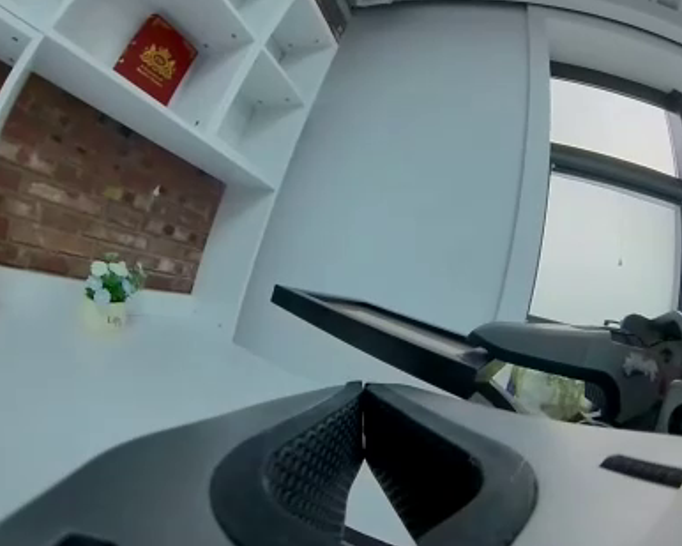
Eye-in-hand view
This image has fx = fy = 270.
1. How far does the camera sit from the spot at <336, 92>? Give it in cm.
126.3 cm
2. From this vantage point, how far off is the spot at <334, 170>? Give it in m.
1.184 m
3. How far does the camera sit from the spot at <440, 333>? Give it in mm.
174 mm
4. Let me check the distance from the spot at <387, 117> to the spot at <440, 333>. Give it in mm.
1229 mm
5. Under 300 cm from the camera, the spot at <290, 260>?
yes
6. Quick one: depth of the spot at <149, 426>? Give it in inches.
13.4 in
